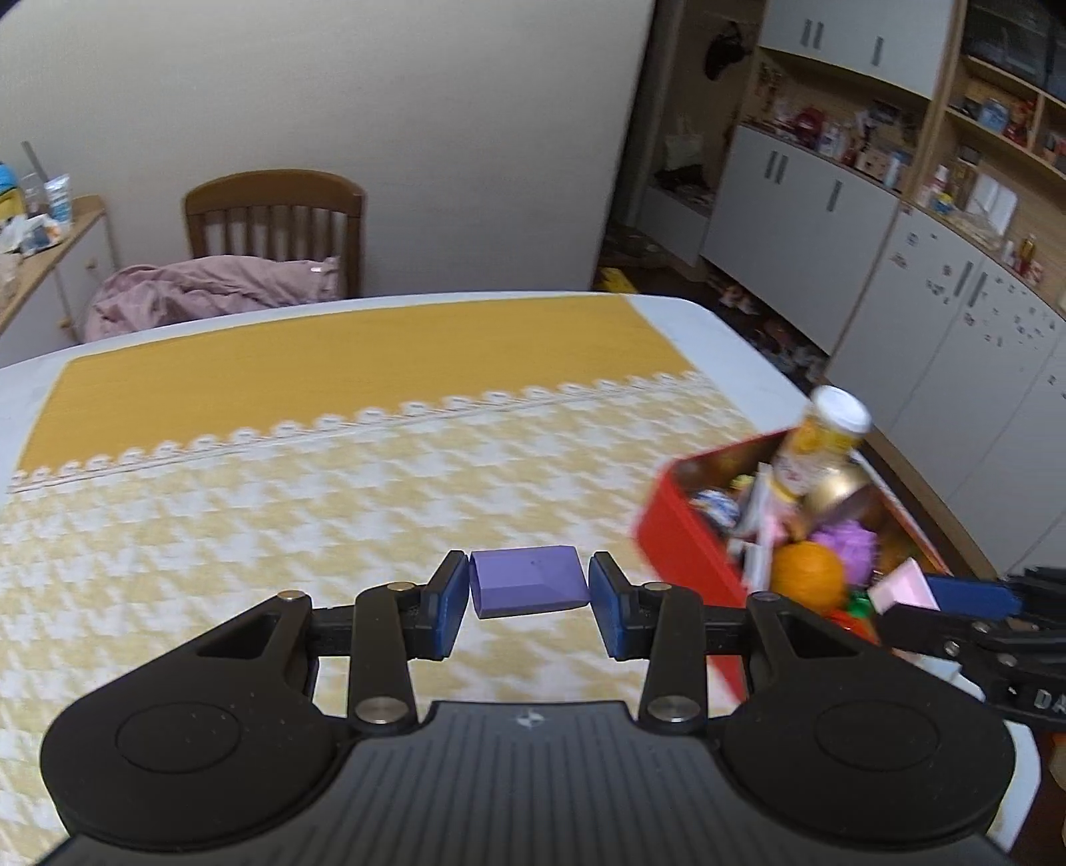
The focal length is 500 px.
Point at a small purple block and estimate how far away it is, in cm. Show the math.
Pixel: (516, 581)
Endpoints: (525, 548), (532, 613)
Apparent size = √((532 - 525)² + (613 - 548)²) = 65 px
Real size ≈ 2.0 cm
Depth = focal length · real size / apparent size = 500 · 2.0 / 65 = 15.4 cm
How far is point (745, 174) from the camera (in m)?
2.072
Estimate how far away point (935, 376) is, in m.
1.431
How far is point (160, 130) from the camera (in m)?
0.674
